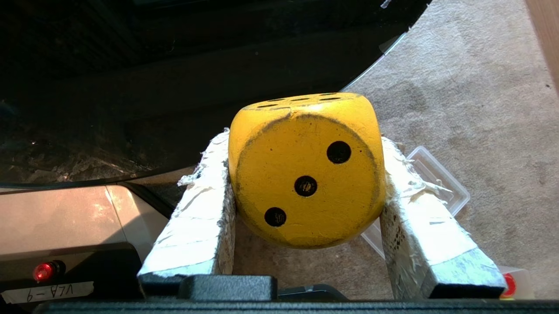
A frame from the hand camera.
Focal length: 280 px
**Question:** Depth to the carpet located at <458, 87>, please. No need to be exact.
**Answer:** 29 in

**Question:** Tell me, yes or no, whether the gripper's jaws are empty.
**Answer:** No, the jaws are holding something.

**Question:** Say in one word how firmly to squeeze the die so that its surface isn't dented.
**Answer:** Gently

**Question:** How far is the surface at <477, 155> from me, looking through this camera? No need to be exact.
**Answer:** 28 in

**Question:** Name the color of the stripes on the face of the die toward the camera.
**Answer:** No stripes; it has black dots.

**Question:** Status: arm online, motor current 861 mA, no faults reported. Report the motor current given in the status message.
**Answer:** The motor current is 861 mA.

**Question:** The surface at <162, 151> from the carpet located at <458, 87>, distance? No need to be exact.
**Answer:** 30 in

